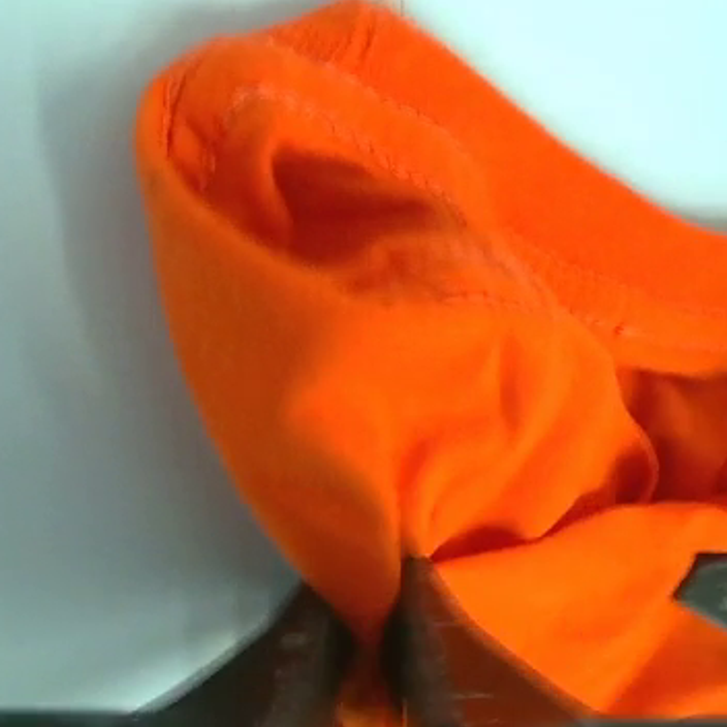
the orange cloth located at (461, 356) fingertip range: 46 mm
